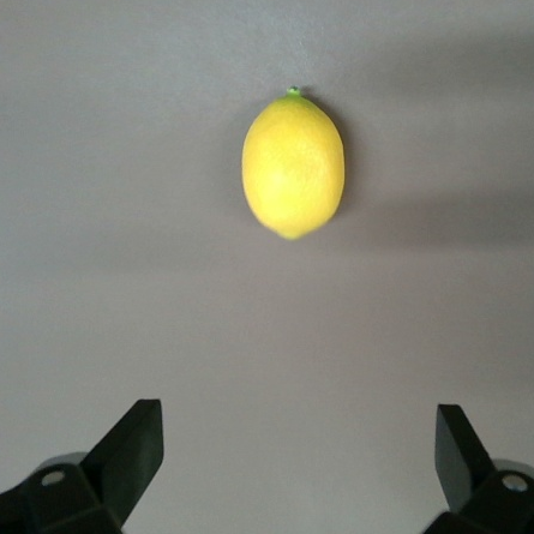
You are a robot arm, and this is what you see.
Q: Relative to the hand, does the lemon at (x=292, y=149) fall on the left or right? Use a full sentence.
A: The side of the gripper that the lemon at (x=292, y=149) is on is the left.
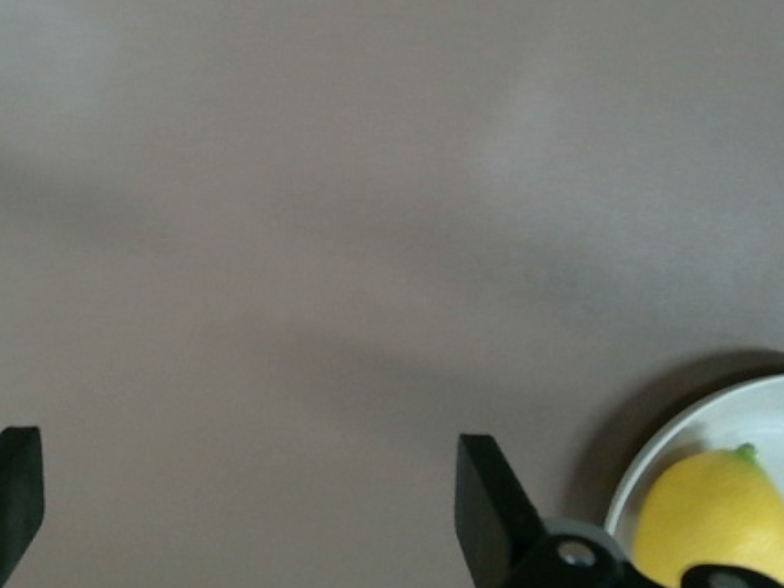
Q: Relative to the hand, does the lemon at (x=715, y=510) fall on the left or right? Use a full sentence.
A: The side of the gripper that the lemon at (x=715, y=510) is on is the right.
